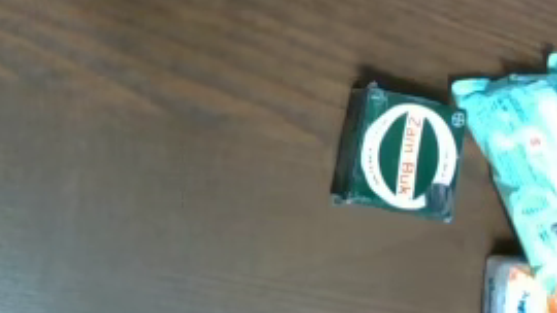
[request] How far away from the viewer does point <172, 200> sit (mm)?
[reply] 348 mm.
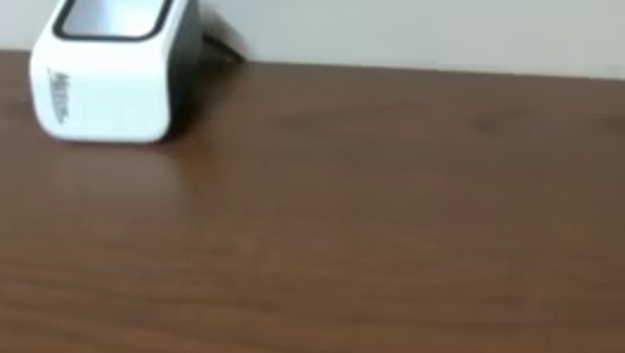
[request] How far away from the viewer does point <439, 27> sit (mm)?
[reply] 585 mm.
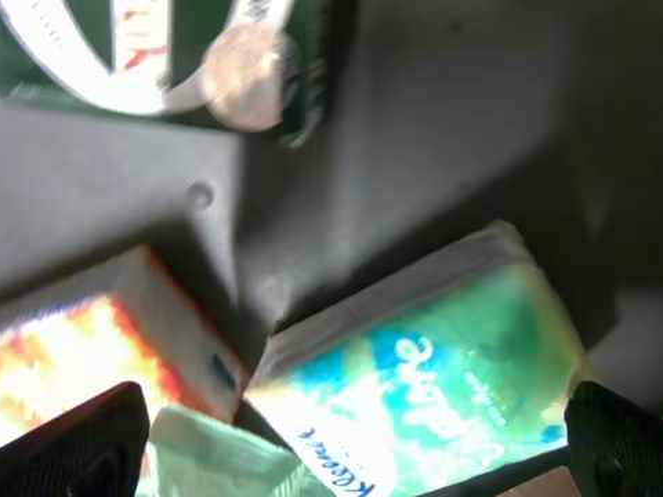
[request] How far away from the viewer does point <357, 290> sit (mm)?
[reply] 123 mm.
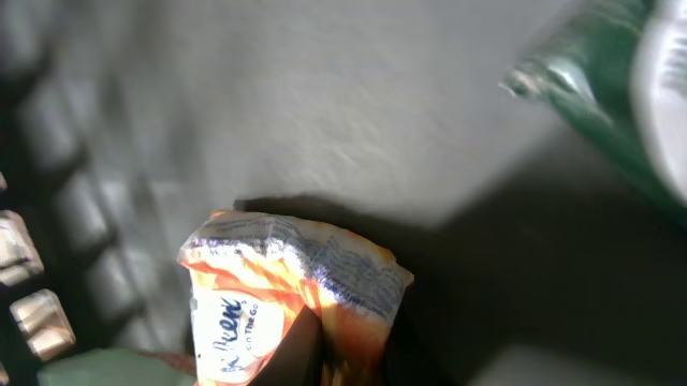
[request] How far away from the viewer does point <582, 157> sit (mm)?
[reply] 74 mm.
